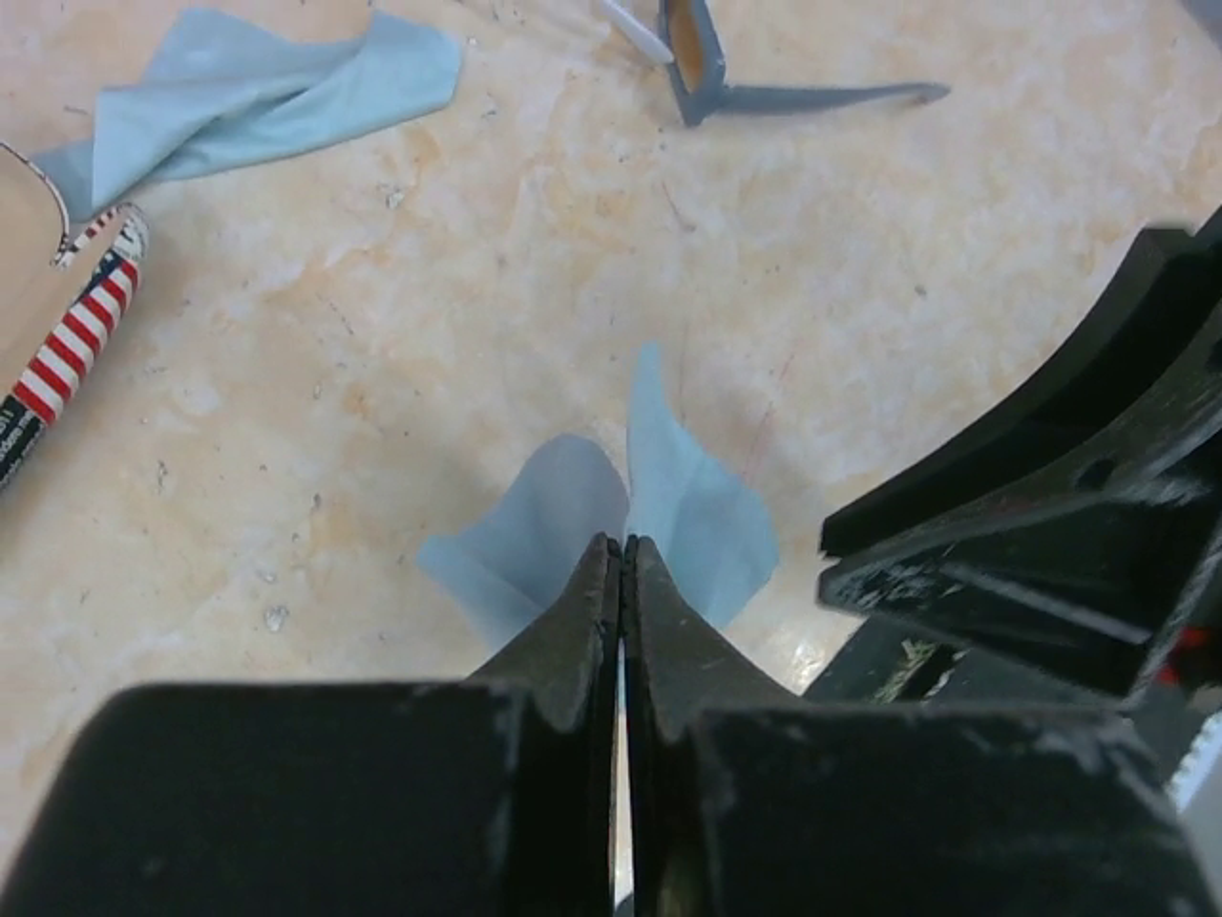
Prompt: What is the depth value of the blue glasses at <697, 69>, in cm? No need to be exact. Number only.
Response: 32

